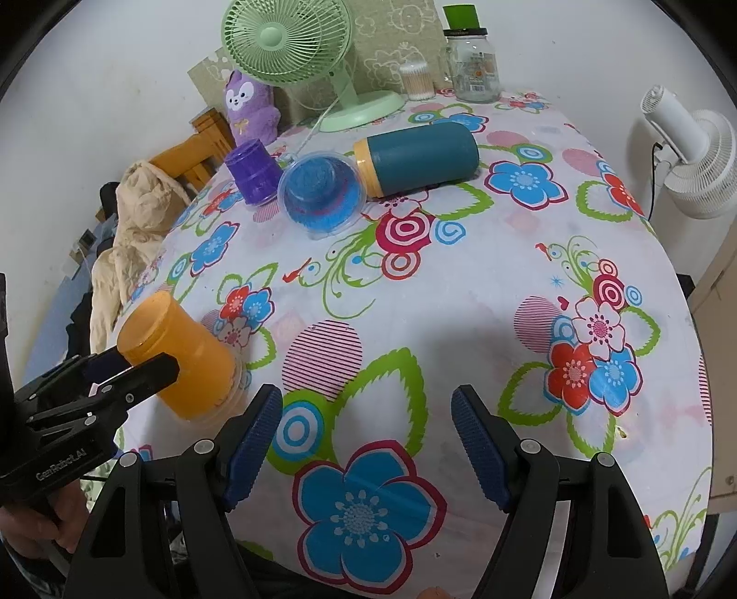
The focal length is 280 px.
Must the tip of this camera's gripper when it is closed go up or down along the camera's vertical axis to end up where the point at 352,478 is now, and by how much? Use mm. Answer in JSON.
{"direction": "down", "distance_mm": 54}

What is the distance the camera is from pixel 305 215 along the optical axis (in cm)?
25.5

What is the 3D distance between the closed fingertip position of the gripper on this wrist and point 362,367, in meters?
0.046

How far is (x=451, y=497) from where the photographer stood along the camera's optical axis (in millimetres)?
118

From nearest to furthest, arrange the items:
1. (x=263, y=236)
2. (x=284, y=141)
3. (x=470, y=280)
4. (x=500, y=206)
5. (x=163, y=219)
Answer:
(x=470, y=280)
(x=500, y=206)
(x=263, y=236)
(x=284, y=141)
(x=163, y=219)

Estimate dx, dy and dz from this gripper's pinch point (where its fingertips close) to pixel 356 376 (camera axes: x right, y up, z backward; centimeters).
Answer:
(-0.7, -0.1, -4.3)

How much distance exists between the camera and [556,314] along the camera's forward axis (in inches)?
5.83

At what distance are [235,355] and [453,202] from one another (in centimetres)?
22.6

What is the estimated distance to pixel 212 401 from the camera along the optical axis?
0.536 feet

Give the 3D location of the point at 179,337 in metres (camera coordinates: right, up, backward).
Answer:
(-0.112, -0.014, -0.144)

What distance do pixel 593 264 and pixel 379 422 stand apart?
0.184 m

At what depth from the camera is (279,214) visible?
309mm

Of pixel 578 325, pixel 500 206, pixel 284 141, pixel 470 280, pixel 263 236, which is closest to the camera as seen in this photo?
pixel 578 325

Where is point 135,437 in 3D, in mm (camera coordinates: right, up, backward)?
(-242, -128, -203)

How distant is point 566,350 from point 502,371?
0.141 feet

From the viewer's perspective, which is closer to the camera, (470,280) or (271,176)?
(470,280)

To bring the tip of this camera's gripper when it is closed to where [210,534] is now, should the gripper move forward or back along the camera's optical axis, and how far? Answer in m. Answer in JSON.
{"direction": "back", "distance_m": 0.088}

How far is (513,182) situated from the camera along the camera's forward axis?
0.726 ft

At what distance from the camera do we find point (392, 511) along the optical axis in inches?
4.83

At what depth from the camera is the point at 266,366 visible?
19.8 centimetres

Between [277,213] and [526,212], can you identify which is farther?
[277,213]

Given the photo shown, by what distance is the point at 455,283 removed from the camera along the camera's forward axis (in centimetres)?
18.4

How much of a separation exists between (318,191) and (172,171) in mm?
770

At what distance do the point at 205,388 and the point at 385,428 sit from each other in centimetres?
11.6

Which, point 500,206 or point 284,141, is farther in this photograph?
point 284,141

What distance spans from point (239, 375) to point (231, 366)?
1.2 cm

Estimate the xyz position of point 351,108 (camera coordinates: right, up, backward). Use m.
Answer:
(-0.026, 0.379, -0.419)
